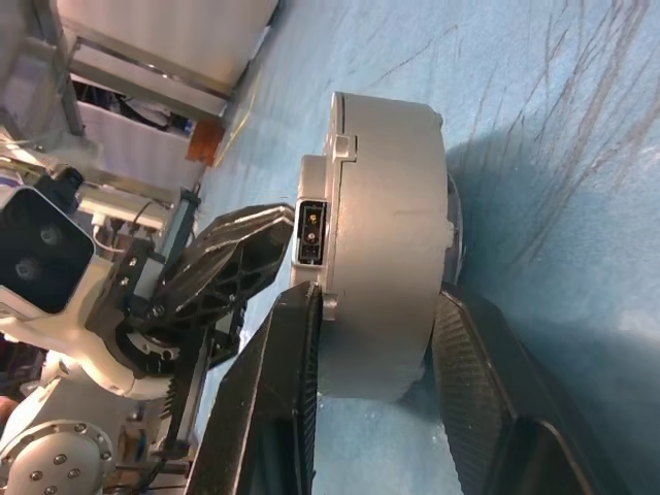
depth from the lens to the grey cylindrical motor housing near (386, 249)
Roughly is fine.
87 millimeters
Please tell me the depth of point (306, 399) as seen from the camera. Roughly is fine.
64 millimeters
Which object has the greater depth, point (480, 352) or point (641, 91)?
point (641, 91)
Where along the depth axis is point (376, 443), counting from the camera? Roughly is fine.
149 millimeters
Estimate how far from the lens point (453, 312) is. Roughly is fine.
79 millimeters
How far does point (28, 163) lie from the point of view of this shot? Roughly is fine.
856 millimeters
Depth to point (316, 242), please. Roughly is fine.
95 millimeters
